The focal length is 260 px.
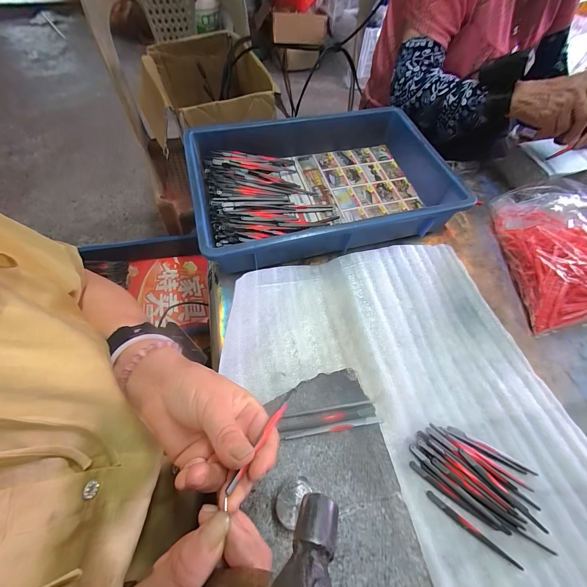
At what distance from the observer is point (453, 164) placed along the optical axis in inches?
22.31

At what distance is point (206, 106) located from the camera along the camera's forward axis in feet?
1.810

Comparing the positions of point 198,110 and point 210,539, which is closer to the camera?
point 210,539

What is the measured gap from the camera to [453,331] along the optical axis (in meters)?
0.389

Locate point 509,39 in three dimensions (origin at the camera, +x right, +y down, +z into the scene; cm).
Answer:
(47.2, -55.4, 57.3)

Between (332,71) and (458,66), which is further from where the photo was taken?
(332,71)

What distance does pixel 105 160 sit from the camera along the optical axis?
1393mm

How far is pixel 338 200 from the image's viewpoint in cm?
51.0

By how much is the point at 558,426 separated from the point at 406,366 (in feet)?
0.654

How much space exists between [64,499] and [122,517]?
2.42 inches

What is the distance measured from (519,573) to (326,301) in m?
0.354

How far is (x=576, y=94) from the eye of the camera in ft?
1.345

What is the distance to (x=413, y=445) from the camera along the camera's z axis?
313mm

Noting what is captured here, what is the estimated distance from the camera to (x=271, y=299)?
368 mm

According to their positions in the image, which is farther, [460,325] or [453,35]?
[453,35]

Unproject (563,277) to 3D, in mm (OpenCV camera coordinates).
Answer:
(396, -24, 386)

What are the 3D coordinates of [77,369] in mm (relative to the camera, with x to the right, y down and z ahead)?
(-163, 57, 198)

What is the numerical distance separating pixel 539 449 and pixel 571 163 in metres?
0.549

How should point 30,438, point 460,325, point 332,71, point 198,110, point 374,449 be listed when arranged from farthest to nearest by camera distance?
point 332,71 > point 198,110 > point 460,325 > point 374,449 > point 30,438

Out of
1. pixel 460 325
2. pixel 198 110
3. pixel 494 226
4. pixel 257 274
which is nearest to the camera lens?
pixel 257 274

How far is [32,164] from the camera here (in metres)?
1.410

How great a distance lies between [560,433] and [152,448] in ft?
1.567

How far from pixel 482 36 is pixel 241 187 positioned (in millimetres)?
588
